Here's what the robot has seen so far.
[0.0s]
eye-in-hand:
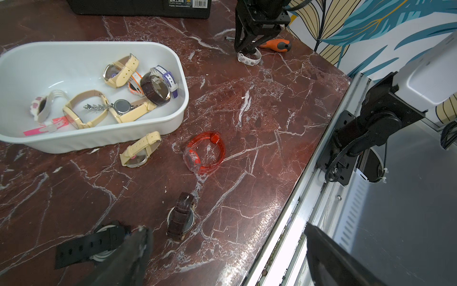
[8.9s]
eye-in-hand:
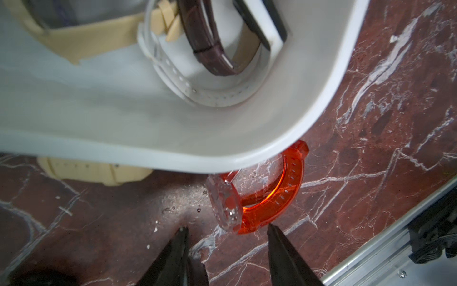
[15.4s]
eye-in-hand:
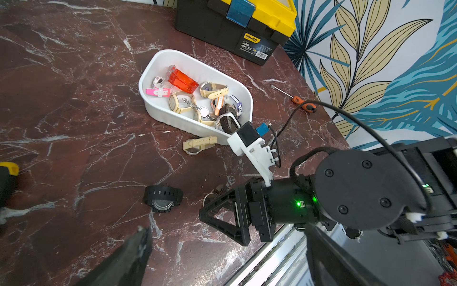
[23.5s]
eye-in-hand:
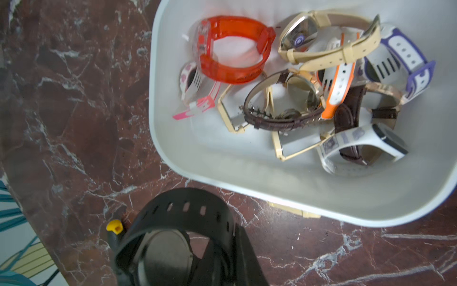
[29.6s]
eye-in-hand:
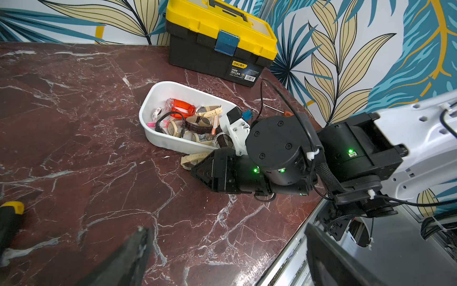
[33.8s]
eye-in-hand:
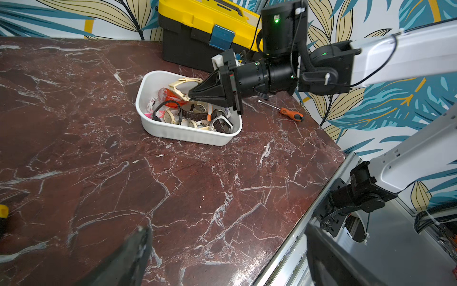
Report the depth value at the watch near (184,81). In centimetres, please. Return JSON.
{"value_cm": 36.4}
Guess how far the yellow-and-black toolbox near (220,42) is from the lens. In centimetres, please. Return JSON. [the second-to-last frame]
{"value_cm": 49.0}
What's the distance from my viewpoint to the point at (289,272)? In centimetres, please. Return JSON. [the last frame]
{"value_cm": 32.9}
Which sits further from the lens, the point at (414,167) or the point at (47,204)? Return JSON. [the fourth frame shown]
{"value": "point at (47,204)"}
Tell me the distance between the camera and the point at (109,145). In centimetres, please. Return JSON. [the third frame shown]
{"value_cm": 29.8}
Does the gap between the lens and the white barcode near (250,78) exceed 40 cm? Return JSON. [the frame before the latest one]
{"value": true}
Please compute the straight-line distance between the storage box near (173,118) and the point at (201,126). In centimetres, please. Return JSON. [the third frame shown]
{"value_cm": 6.0}
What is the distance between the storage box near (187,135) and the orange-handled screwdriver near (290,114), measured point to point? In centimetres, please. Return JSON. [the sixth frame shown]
{"value_cm": 42.7}
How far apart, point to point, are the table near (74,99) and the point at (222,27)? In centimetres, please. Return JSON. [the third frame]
{"value_cm": 41.6}
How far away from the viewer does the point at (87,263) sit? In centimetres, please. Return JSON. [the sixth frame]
{"value_cm": 23.2}
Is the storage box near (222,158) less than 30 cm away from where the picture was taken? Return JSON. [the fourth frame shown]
{"value": true}
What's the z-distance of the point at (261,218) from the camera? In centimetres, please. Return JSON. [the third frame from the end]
{"value_cm": 22.0}
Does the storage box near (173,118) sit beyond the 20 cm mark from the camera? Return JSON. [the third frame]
{"value": true}
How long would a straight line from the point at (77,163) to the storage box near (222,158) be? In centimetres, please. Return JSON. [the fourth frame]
{"value_cm": 27.6}
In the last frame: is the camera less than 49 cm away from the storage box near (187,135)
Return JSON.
{"value": true}
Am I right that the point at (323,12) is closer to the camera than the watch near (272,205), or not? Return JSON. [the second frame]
{"value": true}
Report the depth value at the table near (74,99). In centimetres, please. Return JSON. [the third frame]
{"value_cm": 30.4}
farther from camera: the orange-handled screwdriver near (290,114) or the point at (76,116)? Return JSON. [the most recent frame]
{"value": "orange-handled screwdriver near (290,114)"}
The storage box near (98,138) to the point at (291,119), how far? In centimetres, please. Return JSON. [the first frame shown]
{"value_cm": 37.9}
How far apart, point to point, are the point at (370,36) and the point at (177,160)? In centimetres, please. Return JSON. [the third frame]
{"value_cm": 72.9}
